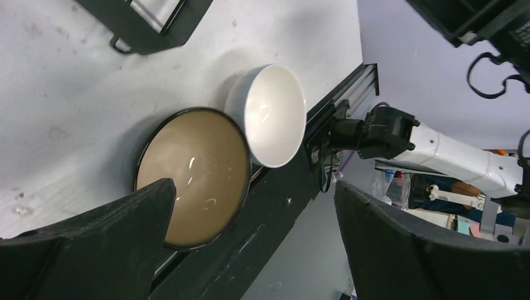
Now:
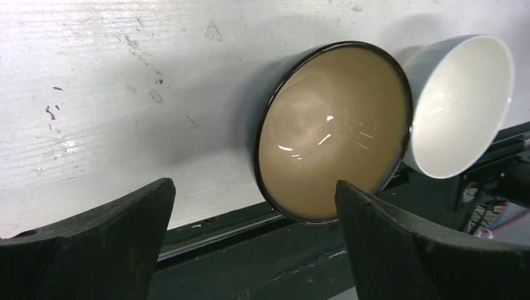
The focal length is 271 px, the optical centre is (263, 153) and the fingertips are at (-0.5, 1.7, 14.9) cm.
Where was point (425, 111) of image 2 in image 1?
[259, 119]
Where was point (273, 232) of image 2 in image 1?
[184, 259]
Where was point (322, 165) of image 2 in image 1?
[198, 197]
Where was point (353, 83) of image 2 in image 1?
[196, 130]
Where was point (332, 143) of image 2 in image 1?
[199, 178]
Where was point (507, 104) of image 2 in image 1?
[304, 104]
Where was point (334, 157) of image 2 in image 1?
[205, 187]
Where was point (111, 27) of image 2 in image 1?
out of view
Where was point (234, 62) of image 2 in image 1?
[89, 147]
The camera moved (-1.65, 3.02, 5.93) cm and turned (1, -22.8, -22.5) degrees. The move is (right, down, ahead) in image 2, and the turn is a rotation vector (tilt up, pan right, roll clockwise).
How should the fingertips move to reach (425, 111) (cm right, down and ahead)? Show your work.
Match in image 1: (259, 119)
Lens distortion: small
Without the rotation = (259, 119) rotated by (-1, 22.8, 22.5) degrees = (383, 145)
Shift in x = 383 - 425 = -42 px
Pixels from centre = 383 - 263 = 120 px
Depth = (focal length * move right - pixels from centre * move ahead) / shift = (271 * (-1.65) - 120 * 5.93) / (-42) = (-447.15 - 711.6) / (-42) = -1158.75 / (-42) = 27.6 cm
Right of the camera = (x - centre x) * depth / focal length = (425 - 263) * 27.6 / 271 = 16.5 cm
Down from the camera = (y - centre y) * depth / focal length = (111 - 153) * 27.6 / 271 = -4.3 cm
Offset = (right, down, depth) - fingertips = (16.5, -4.3, 27.6) - (-0.5, 1.7, 14.9) = (17.0, -6.0, 12.7) cm
Between the fingers? no
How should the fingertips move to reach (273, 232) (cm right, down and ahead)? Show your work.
Match in image 1: (184, 259)
Lens distortion: small, but the point shifts too little to triangulate reliably
Depth by eye: about 27.0 cm
Right of the camera = (x - centre x) * depth / focal length = (273 - 263) * 27.0 / 271 = 1.0 cm
Down from the camera = (y - centre y) * depth / focal length = (232 - 153) * 27.0 / 271 = 7.9 cm
Offset = (right, down, depth) - fingertips = (1.0, 7.9, 27.0) - (-0.5, 1.7, 14.9) = (1.5, 6.2, 12.1) cm
Between the fingers? no
